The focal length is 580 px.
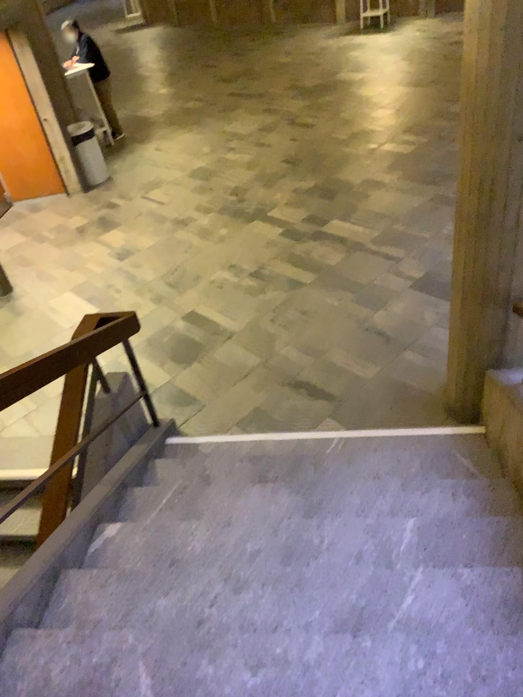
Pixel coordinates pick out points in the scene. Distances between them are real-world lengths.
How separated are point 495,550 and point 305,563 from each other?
756 mm

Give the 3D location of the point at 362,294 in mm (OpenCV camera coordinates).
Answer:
(869, -400, 4930)

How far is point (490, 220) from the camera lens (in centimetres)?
269

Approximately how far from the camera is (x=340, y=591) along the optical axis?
2092mm

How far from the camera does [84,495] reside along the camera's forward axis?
2908 mm

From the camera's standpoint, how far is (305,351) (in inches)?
174

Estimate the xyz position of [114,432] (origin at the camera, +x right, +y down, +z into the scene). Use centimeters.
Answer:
(-90, 56, 356)

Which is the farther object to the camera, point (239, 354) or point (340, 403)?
point (239, 354)

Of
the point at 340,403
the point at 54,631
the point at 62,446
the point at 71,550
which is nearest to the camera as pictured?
the point at 54,631

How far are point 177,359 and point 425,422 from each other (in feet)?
6.40

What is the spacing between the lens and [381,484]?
2.89 m

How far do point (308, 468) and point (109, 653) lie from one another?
1506mm

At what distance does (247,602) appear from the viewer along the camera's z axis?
2.08m

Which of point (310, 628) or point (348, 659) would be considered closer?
point (348, 659)

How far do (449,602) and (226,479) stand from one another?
140 cm

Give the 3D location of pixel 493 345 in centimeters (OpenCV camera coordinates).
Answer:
(122, 2, 305)

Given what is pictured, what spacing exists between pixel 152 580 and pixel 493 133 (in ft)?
7.61

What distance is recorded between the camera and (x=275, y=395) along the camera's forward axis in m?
4.08

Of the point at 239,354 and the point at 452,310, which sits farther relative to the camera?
the point at 239,354

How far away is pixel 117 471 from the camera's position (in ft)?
10.4

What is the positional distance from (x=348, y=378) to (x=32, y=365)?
91.2 inches

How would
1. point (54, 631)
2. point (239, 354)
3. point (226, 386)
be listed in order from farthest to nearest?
point (239, 354), point (226, 386), point (54, 631)

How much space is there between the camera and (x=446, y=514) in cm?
256
